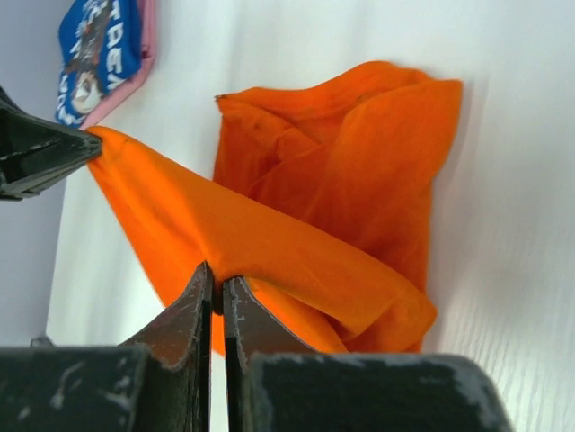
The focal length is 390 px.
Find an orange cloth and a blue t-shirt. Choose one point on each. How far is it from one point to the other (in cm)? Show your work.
Orange cloth: pixel (332, 150), depth ≈ 26.1 cm
Blue t-shirt: pixel (100, 29), depth ≈ 54.4 cm
Offset across the image ≈ 33.7 cm
Depth offset = 54.4 - 26.1 = 28.3 cm
Total distance = √(offset across the image² + depth offset²) = √(33.7² + 28.3²) = 44.0 cm
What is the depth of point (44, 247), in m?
0.795
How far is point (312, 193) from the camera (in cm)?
29.1
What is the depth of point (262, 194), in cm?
32.9
